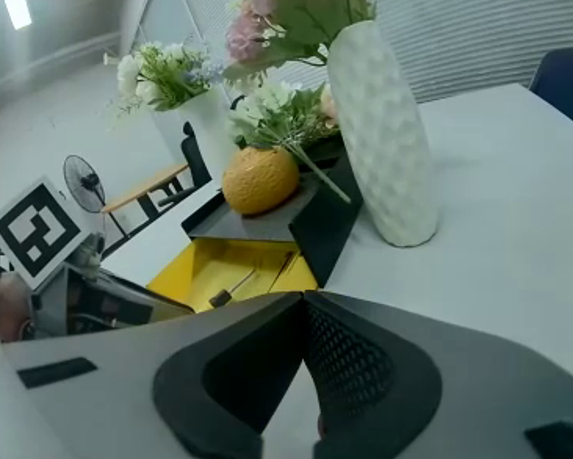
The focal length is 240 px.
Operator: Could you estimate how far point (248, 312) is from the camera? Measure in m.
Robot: 0.09
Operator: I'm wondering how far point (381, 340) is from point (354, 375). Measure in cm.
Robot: 2
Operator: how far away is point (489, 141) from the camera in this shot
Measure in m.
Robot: 0.28
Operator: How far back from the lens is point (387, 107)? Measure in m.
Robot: 0.15
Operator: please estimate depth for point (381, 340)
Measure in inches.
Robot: 3
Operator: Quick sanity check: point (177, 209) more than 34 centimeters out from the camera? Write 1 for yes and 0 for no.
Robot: 1
